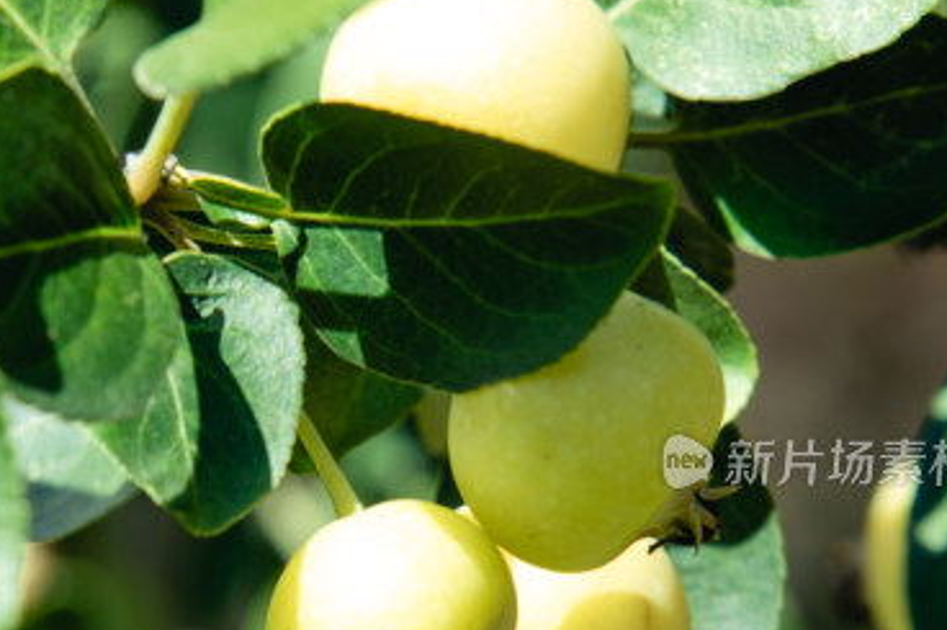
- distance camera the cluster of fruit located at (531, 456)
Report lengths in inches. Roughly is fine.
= 10
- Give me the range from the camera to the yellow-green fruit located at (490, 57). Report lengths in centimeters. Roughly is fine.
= 25
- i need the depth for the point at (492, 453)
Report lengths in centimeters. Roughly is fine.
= 26
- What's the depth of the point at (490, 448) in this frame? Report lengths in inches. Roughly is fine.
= 10
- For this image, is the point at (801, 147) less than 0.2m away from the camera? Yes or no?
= no
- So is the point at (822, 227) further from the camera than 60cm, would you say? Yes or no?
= no
